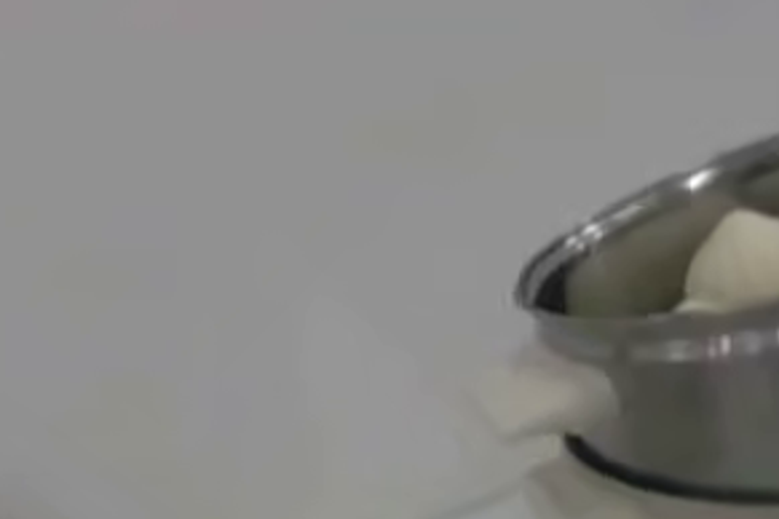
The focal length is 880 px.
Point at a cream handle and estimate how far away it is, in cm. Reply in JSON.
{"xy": [542, 394], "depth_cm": 35.4}
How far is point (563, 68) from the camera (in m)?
0.640
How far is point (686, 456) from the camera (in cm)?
31.9
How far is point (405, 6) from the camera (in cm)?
61.9
